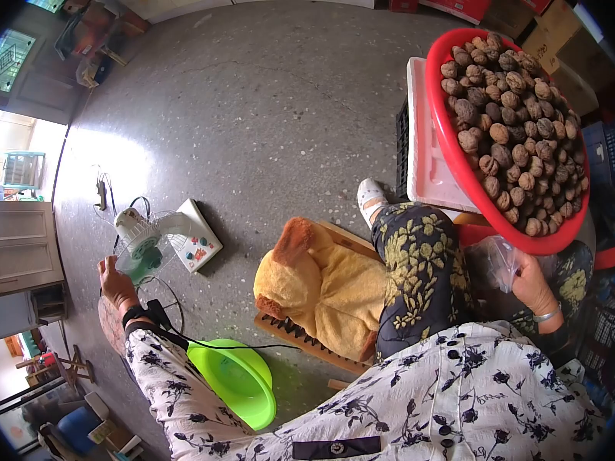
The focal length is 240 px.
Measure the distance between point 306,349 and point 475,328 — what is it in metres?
0.379

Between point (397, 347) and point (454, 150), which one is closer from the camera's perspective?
point (454, 150)

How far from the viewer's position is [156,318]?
38.9cm

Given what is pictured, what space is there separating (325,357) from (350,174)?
57.9 cm

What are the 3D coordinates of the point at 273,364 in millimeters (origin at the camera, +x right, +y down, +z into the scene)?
(-143, 562, 876)

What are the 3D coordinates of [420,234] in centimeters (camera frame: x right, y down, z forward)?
(15.1, 0.6, 29.2)

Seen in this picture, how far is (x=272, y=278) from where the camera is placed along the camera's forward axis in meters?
0.424

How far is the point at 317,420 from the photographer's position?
17.7 centimetres

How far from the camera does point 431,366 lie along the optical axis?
7.69 inches

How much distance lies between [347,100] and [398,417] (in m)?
0.910

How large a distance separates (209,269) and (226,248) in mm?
126

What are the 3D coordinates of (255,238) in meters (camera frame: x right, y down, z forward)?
(-0.188, 0.028, 0.850)

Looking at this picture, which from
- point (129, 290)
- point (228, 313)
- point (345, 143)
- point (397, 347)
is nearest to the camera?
point (397, 347)

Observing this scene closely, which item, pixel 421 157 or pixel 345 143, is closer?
pixel 421 157

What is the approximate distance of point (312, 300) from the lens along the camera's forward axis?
428 mm

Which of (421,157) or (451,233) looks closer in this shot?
(451,233)

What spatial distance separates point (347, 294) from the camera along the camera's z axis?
0.430 meters

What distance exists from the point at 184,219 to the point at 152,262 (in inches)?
12.43

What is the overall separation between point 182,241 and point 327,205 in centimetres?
52.4

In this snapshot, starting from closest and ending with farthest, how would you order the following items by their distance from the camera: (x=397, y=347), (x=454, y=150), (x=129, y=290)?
(x=454, y=150)
(x=397, y=347)
(x=129, y=290)

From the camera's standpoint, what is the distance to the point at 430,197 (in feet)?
1.442

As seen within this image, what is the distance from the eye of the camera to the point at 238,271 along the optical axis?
87.1 cm

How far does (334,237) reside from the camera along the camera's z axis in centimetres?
48.4
